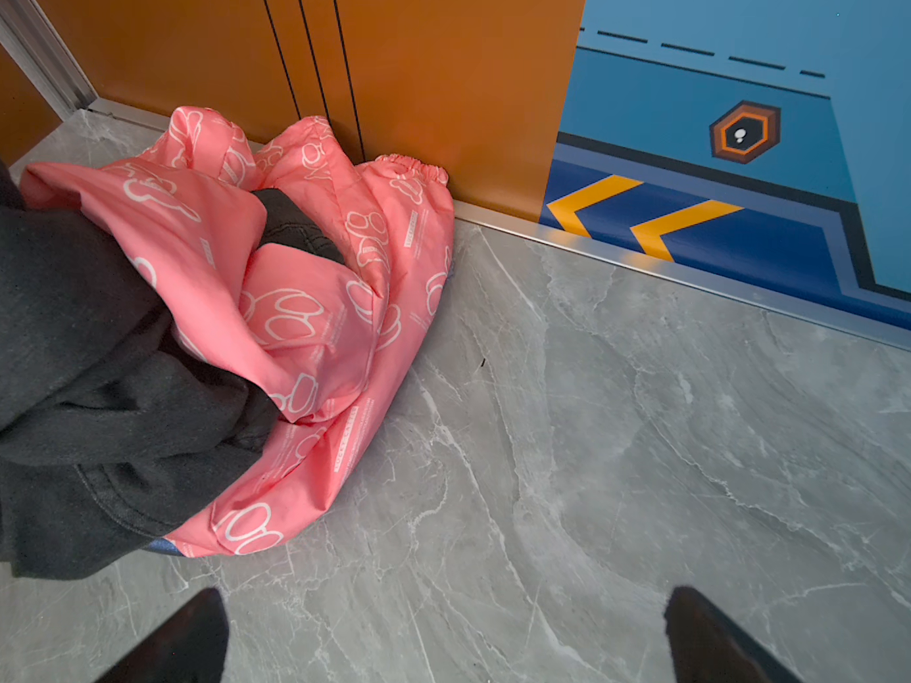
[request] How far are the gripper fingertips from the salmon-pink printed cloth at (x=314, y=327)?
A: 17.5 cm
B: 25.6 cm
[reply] A
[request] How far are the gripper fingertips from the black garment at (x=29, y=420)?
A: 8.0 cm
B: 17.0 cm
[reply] B
